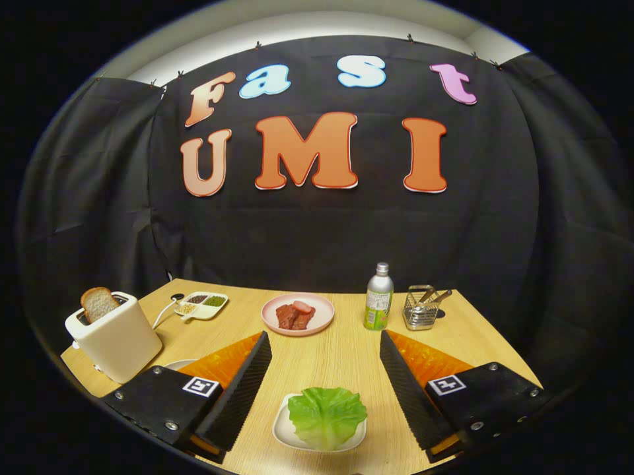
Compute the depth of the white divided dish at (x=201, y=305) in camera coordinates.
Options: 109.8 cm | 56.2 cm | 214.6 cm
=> 56.2 cm
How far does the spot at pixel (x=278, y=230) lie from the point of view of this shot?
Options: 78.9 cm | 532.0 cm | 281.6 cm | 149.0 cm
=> 78.9 cm
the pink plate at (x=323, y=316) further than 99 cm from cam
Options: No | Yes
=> No
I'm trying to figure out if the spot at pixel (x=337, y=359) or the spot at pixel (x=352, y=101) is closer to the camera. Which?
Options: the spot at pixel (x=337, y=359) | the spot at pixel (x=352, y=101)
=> the spot at pixel (x=337, y=359)
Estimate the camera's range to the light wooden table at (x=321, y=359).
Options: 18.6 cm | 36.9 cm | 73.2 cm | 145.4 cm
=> 36.9 cm
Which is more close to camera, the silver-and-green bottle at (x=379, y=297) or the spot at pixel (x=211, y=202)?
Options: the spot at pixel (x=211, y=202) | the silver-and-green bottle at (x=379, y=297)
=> the silver-and-green bottle at (x=379, y=297)
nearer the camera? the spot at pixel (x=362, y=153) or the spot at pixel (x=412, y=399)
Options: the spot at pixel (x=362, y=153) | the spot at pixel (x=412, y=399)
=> the spot at pixel (x=412, y=399)
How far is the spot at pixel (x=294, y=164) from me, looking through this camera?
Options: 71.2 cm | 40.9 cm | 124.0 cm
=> 71.2 cm
